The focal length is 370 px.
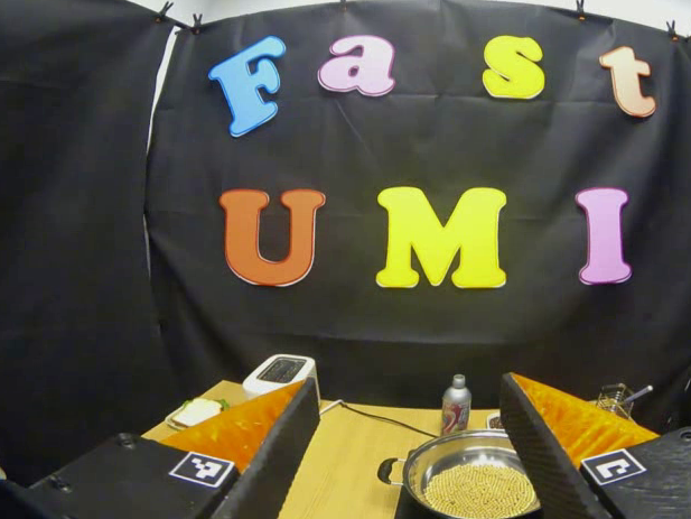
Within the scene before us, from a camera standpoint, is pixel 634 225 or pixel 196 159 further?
pixel 196 159

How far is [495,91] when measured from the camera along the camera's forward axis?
0.819m

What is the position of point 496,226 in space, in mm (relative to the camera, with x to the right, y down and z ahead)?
(376, -89, 835)

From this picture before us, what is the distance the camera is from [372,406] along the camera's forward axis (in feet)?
2.862

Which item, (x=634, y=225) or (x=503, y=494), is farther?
(x=634, y=225)

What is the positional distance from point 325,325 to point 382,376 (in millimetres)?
211

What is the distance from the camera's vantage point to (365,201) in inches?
35.64

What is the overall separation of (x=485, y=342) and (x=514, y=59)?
91.5 centimetres

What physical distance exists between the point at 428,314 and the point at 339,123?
624mm

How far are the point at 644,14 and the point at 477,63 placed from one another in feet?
2.708

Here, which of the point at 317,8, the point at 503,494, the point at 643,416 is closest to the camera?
the point at 503,494

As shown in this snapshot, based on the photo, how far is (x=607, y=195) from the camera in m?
0.757

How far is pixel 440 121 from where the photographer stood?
86.0cm

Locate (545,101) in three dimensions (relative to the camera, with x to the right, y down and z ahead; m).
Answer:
(0.546, -0.501, 0.794)

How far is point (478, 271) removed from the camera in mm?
844

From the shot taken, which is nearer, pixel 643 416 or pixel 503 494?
pixel 503 494

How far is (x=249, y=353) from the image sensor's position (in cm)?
96.7

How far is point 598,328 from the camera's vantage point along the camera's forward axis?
787mm

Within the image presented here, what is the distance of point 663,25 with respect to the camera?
629 millimetres

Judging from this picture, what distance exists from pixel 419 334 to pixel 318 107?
75.5cm

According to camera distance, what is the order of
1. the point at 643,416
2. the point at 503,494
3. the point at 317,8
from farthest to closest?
the point at 317,8, the point at 643,416, the point at 503,494

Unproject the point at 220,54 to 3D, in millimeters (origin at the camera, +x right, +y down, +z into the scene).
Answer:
(-474, -766, 993)

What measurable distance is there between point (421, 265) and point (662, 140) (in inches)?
33.09
